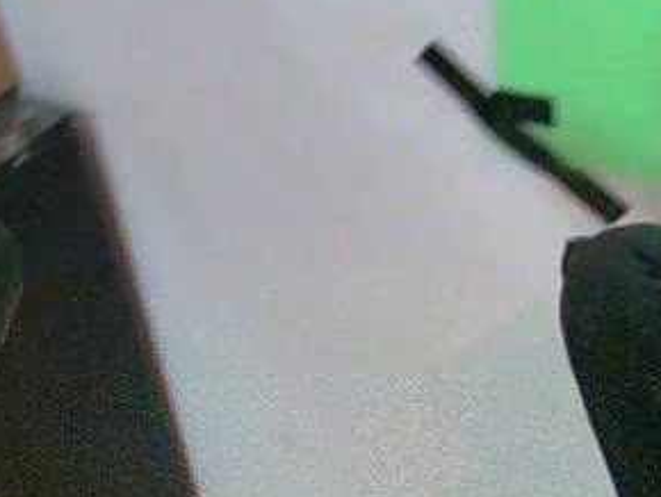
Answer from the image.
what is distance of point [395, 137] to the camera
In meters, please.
0.494
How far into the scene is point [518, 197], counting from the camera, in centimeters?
47.9
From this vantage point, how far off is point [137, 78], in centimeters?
56.8
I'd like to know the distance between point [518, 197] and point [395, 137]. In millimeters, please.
69
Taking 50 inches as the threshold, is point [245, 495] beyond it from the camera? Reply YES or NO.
NO
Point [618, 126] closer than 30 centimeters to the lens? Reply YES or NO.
NO
